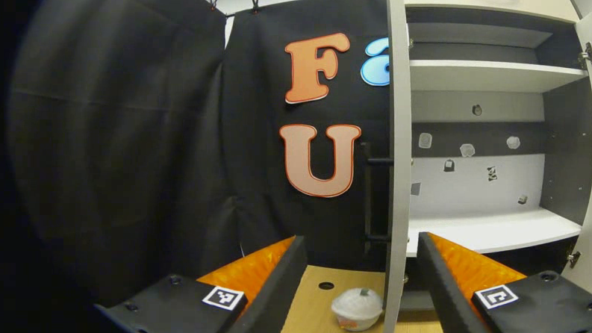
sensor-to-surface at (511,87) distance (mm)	428
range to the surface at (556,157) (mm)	404
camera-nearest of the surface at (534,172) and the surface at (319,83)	surface at (534,172)
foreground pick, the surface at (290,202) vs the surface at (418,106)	surface at (418,106)
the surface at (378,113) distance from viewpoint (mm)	794
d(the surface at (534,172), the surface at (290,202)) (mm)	927
